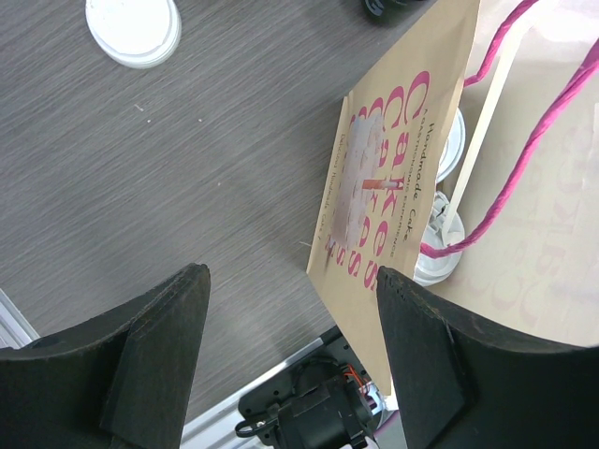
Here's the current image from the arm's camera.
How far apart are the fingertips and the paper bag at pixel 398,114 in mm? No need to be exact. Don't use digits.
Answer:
One hundred thirty-nine millimetres
